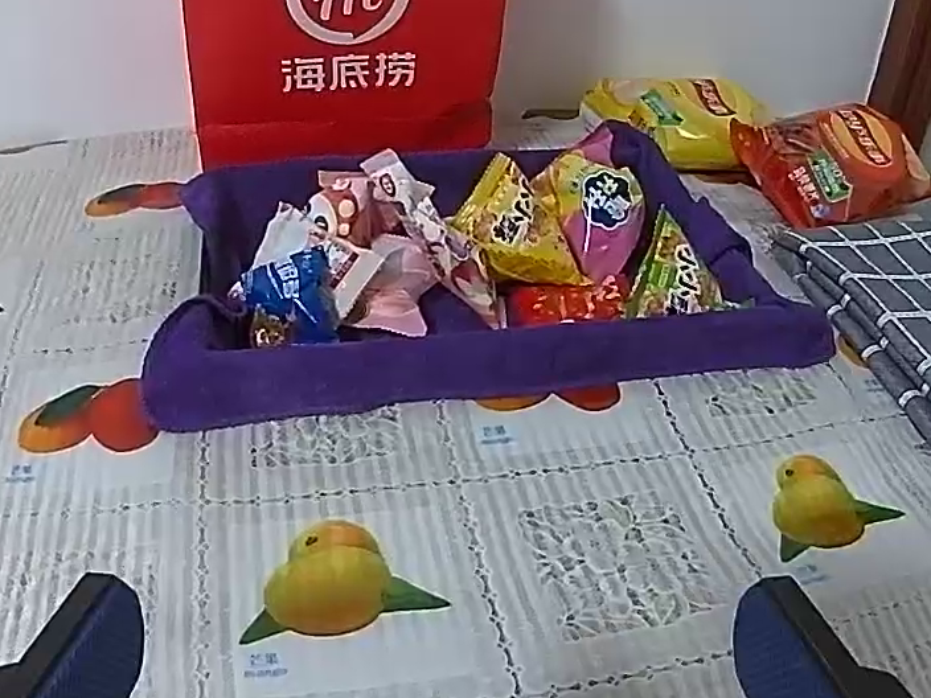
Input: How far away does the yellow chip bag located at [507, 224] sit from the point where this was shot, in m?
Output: around 0.465 meters
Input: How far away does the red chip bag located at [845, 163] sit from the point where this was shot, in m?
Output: around 0.585 meters
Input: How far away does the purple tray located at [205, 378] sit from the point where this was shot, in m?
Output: around 0.393 meters
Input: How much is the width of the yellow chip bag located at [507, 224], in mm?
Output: around 50 millimeters
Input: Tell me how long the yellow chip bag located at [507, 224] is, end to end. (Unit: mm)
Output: around 75 millimeters
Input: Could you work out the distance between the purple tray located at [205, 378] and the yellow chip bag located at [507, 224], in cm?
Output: around 19.3 centimeters
